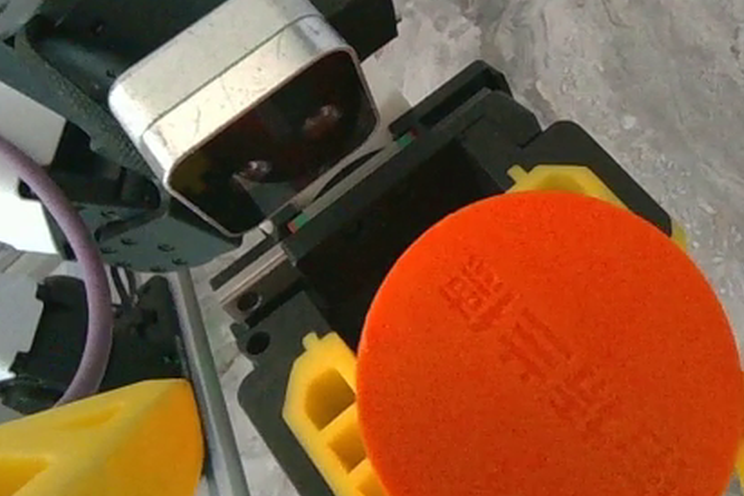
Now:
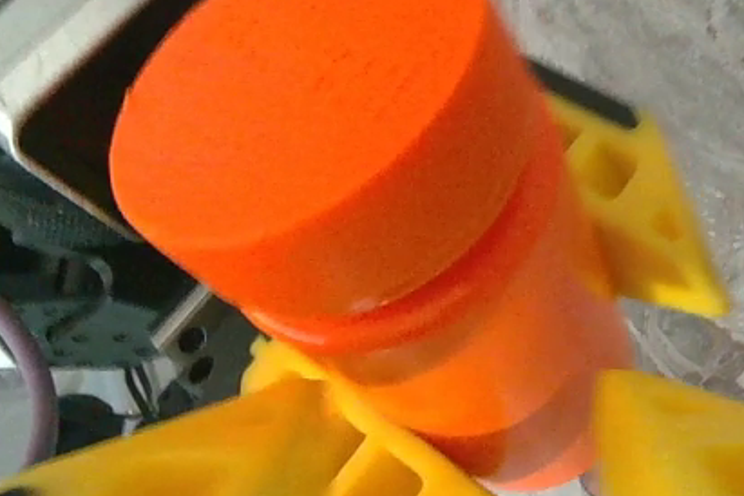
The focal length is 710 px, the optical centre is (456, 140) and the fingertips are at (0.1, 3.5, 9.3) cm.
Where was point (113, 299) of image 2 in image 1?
[169, 215]
